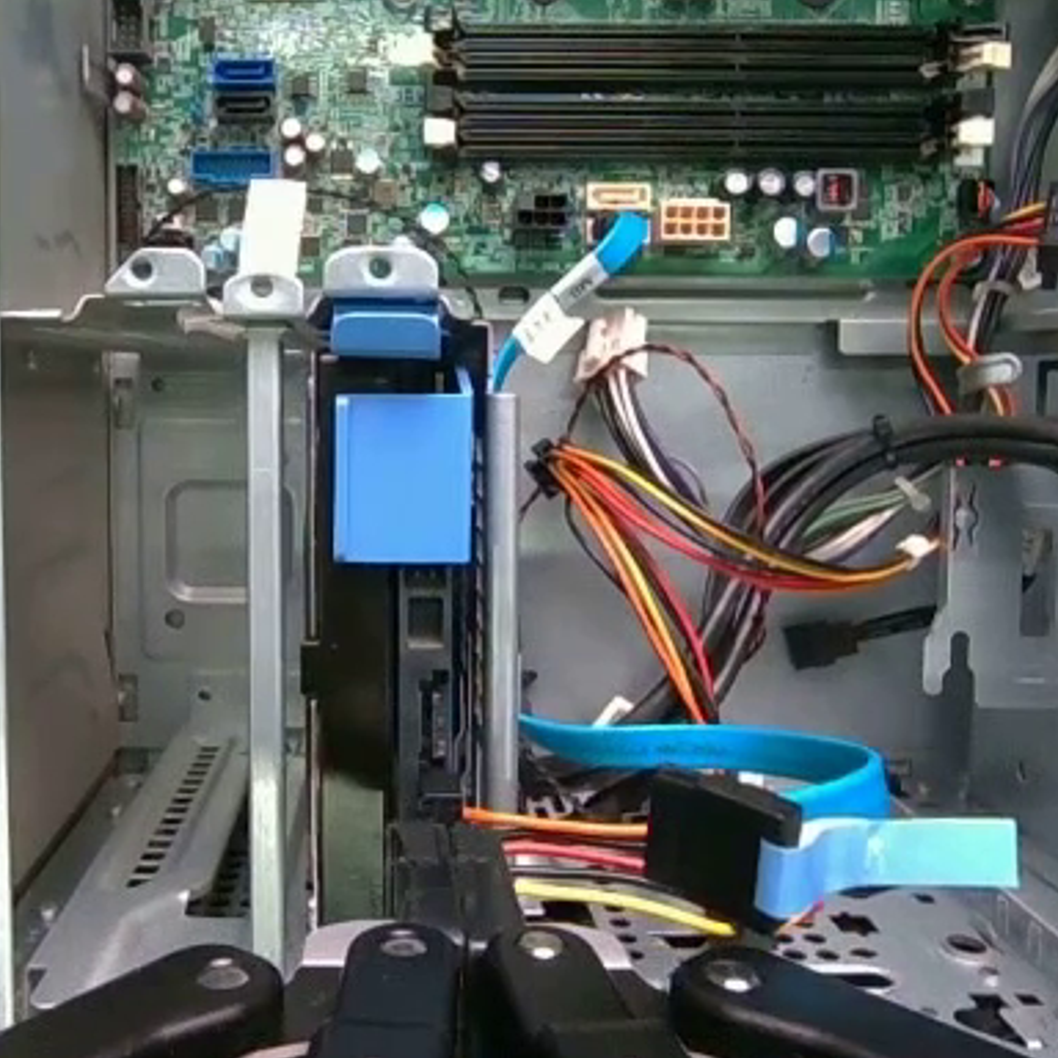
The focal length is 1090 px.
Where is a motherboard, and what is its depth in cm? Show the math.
Pixel: (502, 9)
Edge pixels: (111, 28), (993, 28)
Apparent size = 993 - 111 = 882 px
True size ≈ 23.5 cm
Distance = focal length * true size / apparent size = 1090 * 23.5 / 882 = 29.0 cm
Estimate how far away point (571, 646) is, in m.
0.322
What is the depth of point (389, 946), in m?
0.113
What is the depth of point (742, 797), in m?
0.119
